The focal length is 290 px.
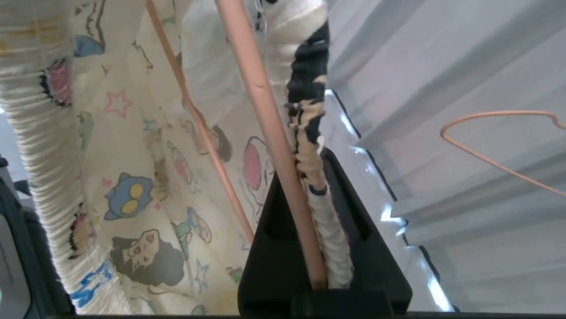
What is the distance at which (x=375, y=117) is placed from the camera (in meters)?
1.48

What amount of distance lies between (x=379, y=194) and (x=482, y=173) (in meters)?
0.47

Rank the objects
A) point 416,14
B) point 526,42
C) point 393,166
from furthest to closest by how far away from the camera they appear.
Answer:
point 393,166 → point 416,14 → point 526,42

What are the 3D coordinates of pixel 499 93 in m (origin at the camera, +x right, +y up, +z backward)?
(0.801, 0.232, -1.024)

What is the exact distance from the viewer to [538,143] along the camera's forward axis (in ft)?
3.15

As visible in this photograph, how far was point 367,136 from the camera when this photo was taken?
4.809 feet

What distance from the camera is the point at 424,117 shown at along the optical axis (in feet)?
4.22

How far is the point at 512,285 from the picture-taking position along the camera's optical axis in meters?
1.13

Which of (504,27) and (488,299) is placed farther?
(488,299)

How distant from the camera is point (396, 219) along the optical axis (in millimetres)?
1432

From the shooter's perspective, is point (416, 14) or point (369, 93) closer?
point (416, 14)

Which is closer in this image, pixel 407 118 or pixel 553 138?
pixel 553 138

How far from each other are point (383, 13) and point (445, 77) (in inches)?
16.00

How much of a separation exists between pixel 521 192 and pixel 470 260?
402 mm

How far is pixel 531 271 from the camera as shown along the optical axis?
1.06 m

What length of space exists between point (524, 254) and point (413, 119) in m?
0.68

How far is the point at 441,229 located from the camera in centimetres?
122.6

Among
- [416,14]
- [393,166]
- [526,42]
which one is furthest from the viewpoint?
[393,166]

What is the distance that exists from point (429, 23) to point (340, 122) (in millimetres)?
611

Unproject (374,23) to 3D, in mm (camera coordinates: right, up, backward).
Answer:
(447, 629, -1337)

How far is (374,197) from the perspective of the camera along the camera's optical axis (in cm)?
144.0

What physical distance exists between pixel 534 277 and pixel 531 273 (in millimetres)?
18

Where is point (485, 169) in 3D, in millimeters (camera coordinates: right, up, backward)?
(818, -49, -1120)
